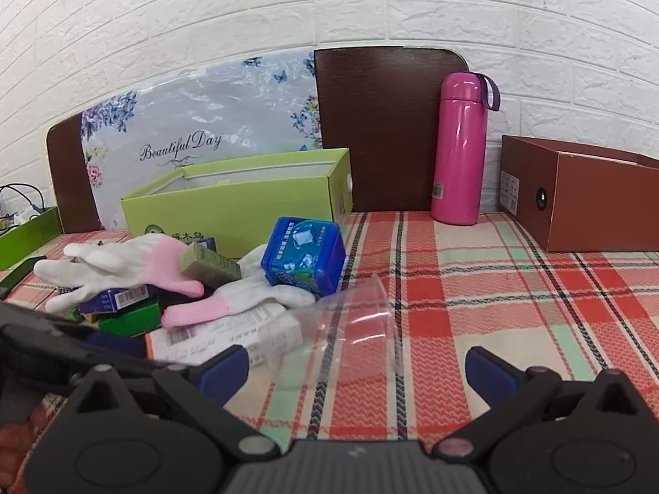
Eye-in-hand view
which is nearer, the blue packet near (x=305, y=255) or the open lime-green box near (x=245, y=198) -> The blue packet.
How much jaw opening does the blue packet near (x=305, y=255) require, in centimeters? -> About 6.9 cm.
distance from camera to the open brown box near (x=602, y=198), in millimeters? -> About 300 mm.
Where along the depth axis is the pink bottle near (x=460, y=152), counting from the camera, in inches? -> About 15.5 in.
